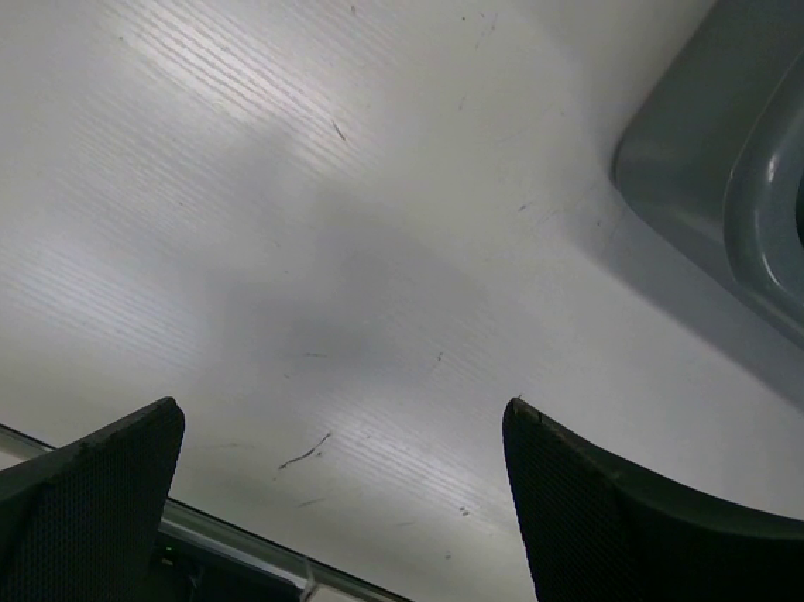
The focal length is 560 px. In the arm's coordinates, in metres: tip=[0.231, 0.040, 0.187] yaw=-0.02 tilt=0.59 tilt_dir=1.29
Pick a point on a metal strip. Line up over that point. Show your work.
Metal strip: at (184, 522)
Spot straight below the gripper: (299, 278)
Gap right in the image ~ -0.079 m
Gap up in the image ~ -0.159 m
Image right, in the arm's axes = (cos(yaw), sin(yaw)) = (cos(-0.02), sin(-0.02)) = (1.000, -0.020)
Image up, in the arm's axes = (-sin(yaw), cos(yaw)) = (0.020, 1.000)
Move = gap right * image right + gap up * image up = -0.079 * (1.000, -0.020) + (-0.159) * (0.020, 1.000) = (-0.082, -0.157) m
Target = tip + move = (0.231, 0.040) + (-0.082, -0.157) = (0.149, -0.117) m
Length of the move = sqrt((-0.082)**2 + (-0.157)**2) = 0.177 m
Already lined up (within 0.02 m)? 0.177 >= 0.02, so no
